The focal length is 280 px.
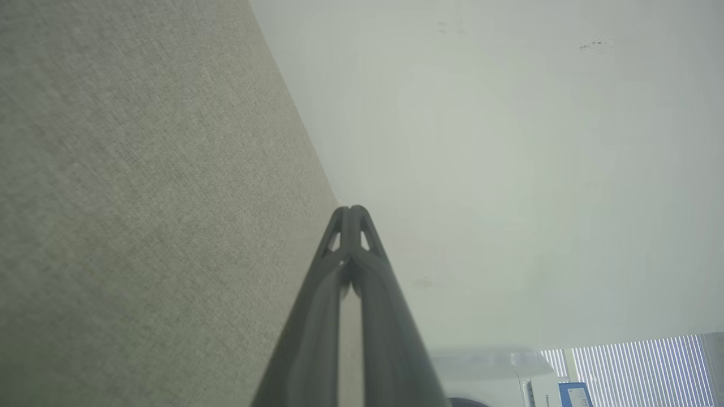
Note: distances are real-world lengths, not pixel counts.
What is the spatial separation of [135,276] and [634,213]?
3.143 ft

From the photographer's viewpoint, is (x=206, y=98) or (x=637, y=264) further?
(x=637, y=264)

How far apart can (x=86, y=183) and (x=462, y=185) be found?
661 millimetres

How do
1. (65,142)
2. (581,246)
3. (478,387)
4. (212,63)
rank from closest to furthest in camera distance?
1. (65,142)
2. (212,63)
3. (581,246)
4. (478,387)

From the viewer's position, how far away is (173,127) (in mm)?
178

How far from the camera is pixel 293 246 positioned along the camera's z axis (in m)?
0.29

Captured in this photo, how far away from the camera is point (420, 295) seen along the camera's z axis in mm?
917

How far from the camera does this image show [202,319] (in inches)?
6.75

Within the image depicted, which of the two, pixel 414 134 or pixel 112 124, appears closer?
pixel 112 124

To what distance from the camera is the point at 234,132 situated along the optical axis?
0.780 feet

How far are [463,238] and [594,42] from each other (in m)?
0.50

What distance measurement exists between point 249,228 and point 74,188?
0.389 ft

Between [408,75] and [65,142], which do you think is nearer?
[65,142]

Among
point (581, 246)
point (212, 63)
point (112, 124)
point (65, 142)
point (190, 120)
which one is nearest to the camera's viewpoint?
point (65, 142)

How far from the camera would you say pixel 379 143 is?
2.060 ft

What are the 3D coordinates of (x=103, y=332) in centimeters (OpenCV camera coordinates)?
(-11.7, 6.5, 12.2)

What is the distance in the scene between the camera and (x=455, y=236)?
0.76 meters

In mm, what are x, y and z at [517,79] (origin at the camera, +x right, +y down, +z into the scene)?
(303, -216, 527)

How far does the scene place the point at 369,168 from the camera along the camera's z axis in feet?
2.18

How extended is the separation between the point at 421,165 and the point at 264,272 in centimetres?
48.8

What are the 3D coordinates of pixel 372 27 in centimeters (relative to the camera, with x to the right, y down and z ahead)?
(2.3, -29.8, 50.1)

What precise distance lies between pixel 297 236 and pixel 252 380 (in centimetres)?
13.5

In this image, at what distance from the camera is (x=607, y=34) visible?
46.2 centimetres
